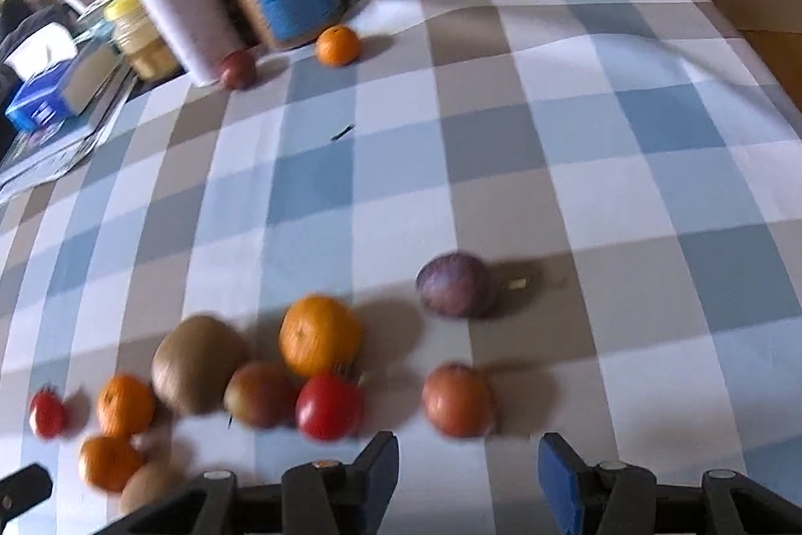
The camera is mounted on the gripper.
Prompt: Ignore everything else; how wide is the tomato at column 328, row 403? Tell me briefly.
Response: Roughly 0.034 m.

